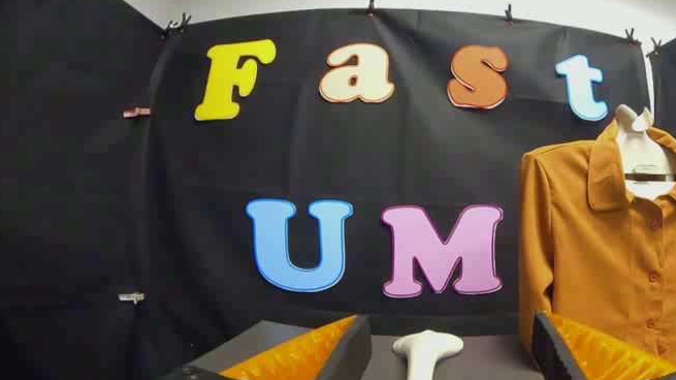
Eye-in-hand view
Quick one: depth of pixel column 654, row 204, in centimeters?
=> Roughly 33.7 cm.
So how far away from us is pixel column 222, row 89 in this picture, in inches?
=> It's roughly 43.9 in from the lens.
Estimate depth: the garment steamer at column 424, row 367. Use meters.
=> Approximately 0.414 m.
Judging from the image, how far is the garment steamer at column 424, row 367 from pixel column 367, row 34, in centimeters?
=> My estimate is 112.6 cm.
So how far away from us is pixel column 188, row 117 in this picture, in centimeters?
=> It's roughly 112.0 cm from the lens.
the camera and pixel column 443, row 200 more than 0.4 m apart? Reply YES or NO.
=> YES.
